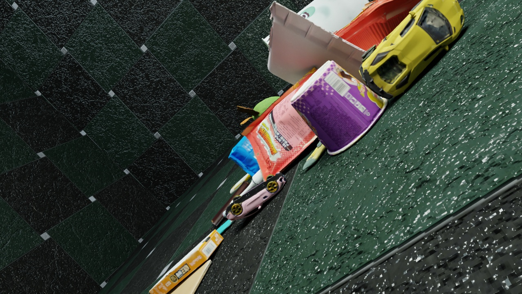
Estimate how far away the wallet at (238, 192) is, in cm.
87.3
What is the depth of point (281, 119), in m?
0.651
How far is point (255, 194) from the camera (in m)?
0.626
